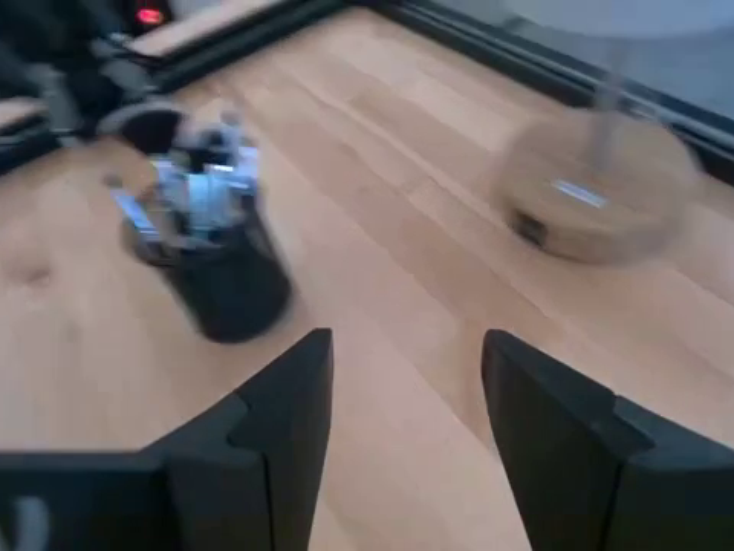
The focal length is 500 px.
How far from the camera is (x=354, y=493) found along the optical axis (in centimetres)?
28.9

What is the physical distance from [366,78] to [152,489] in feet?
1.961

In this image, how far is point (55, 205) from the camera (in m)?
0.518

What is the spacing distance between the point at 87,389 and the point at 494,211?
343 mm

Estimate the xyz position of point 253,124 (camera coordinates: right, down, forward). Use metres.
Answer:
(-0.127, -0.168, 0.559)

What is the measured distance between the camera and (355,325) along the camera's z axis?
36.4 cm

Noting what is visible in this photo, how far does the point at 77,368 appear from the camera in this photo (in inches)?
14.91

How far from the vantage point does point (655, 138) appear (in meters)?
0.385

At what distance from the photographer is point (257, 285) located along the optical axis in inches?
13.11

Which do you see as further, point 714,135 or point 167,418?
point 714,135

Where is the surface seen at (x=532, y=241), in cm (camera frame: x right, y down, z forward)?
(12.6, -2.6, 37.7)

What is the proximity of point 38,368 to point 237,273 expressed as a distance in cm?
20.1

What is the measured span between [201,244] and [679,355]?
1.002ft

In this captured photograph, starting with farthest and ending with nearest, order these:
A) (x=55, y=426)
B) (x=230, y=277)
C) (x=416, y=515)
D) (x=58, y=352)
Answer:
(x=58, y=352)
(x=55, y=426)
(x=230, y=277)
(x=416, y=515)

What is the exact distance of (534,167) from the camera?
1.279 feet

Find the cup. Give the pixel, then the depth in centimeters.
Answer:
(228, 283), 31.6 centimeters

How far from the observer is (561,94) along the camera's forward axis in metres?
0.489

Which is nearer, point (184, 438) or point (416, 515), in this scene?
point (184, 438)
